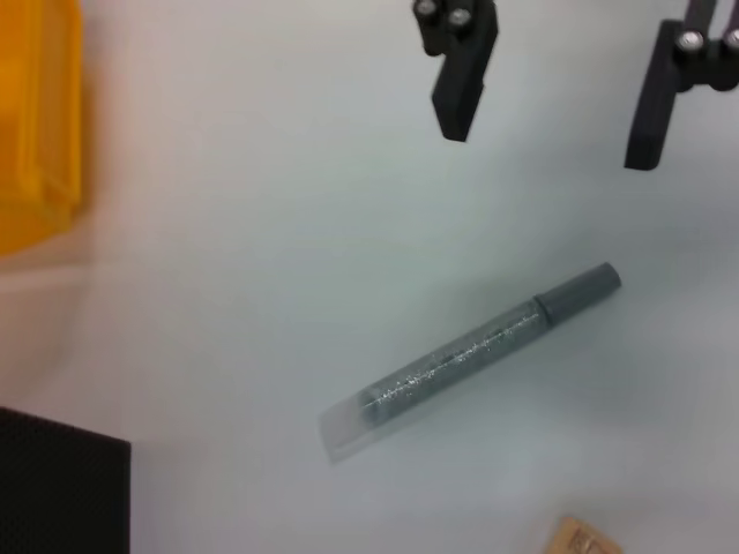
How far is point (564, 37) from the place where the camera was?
328 mm

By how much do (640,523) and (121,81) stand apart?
31.3 cm

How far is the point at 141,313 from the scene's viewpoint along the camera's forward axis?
309 millimetres

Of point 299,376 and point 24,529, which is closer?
point 24,529

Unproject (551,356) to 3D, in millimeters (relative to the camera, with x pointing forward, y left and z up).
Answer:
(279, -75, -30)

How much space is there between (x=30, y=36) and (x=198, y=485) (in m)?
0.20

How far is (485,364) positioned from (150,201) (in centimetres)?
17.1

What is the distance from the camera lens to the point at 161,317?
307mm

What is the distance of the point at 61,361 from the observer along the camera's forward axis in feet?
1.01

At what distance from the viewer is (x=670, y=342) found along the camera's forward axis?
0.27m

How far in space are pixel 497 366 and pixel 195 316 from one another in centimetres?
13.0

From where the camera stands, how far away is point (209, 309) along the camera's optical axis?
30.5 cm

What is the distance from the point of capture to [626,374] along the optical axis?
0.27 metres

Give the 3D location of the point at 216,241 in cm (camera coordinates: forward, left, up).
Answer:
(31.6, 6.5, 1.7)

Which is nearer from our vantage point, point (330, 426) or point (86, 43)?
point (330, 426)

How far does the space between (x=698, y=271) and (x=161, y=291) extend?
22.4cm

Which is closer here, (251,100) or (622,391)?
(622,391)

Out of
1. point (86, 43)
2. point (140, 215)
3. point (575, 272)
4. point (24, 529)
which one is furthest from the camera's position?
point (86, 43)

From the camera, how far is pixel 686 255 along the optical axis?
0.28 m

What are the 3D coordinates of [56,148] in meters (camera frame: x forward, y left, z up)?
(0.296, 0.127, 0.055)

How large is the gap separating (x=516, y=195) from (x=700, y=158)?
0.251ft

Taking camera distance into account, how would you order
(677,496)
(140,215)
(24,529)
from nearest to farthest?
(24,529) → (677,496) → (140,215)

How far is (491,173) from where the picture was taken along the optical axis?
309 millimetres
